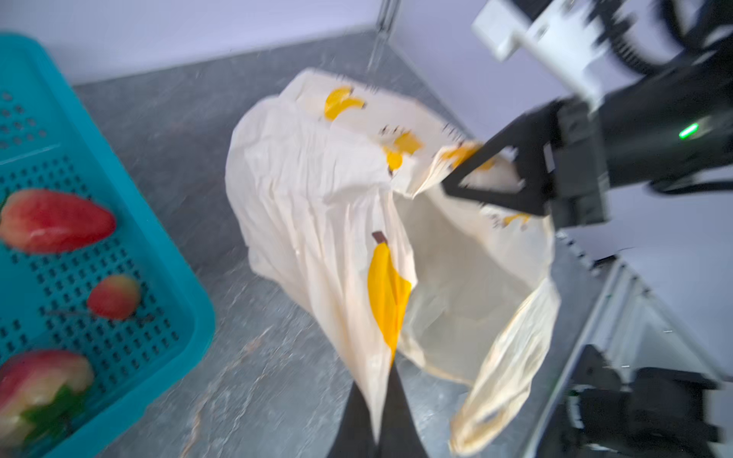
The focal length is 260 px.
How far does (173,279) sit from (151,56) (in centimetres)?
39.5

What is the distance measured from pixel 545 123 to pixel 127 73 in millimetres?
534

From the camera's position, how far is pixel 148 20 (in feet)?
1.216

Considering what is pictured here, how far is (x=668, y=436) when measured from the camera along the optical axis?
25.6 centimetres

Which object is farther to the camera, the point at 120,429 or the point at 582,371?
the point at 582,371

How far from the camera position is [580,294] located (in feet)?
1.504

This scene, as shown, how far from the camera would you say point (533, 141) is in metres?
0.164

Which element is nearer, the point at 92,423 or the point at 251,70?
the point at 92,423

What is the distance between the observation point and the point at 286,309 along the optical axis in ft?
1.019

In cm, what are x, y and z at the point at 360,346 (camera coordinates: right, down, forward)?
(-0.3, 3.5, 8.0)

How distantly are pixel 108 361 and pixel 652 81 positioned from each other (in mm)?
459

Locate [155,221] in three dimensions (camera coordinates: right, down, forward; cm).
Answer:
(-17.7, -0.3, 21.2)

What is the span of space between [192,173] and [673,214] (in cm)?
75.8

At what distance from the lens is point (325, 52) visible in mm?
525

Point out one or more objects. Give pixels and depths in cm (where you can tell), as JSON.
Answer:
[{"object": "teal basket", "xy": [191, 302], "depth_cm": 19.6}, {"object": "large red strawberry", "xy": [52, 220]}]

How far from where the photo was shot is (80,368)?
0.215m

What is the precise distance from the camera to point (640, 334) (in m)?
0.461

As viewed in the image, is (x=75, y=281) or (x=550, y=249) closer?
(x=550, y=249)
